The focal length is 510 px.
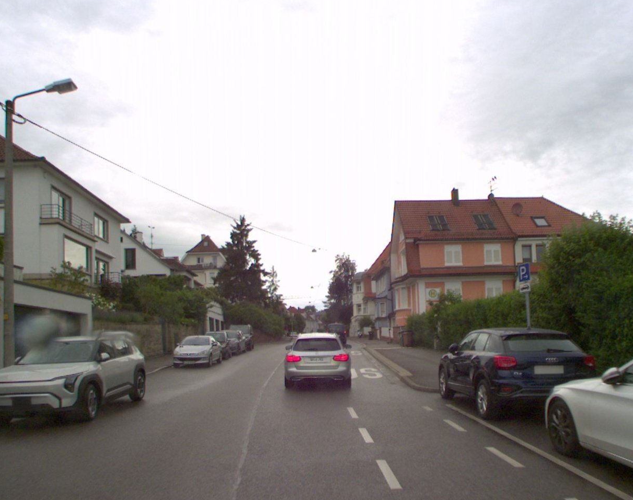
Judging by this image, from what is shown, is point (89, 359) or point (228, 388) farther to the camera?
point (228, 388)

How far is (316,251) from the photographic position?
43.2 meters

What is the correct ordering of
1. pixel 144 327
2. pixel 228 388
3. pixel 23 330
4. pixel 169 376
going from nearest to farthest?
pixel 228 388 < pixel 23 330 < pixel 169 376 < pixel 144 327

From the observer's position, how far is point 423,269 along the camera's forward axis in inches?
1664

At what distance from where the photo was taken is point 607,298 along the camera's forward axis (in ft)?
36.5

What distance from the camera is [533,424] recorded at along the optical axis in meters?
7.38

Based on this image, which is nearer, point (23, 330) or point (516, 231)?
point (23, 330)

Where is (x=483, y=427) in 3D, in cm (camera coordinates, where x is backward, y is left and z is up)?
(-734, -252, -263)

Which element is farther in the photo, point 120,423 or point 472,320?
point 472,320

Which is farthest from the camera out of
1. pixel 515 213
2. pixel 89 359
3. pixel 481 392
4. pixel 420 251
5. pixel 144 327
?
pixel 515 213

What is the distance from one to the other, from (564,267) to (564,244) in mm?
667

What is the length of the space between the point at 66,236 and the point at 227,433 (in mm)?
26354

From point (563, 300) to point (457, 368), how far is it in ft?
16.6

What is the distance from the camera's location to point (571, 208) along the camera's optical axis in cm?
4657

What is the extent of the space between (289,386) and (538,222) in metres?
38.5

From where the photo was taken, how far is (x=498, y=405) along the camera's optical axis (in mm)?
7988

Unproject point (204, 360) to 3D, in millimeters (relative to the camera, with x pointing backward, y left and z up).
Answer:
(-21556, 4853, -4745)

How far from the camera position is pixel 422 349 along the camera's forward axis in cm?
2759

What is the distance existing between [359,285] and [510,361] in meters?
68.2

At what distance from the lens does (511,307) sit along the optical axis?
53.0ft

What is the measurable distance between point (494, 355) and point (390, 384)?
5.60 meters

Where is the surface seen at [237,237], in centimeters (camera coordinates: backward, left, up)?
(-6227, 962, 122)

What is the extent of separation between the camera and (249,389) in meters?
12.6
